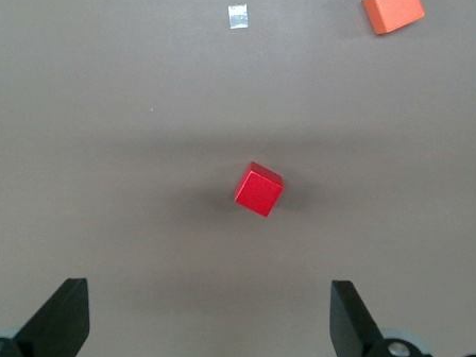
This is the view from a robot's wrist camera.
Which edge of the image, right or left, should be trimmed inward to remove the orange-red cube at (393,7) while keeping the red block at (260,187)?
Right
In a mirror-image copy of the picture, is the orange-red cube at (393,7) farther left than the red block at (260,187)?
Yes
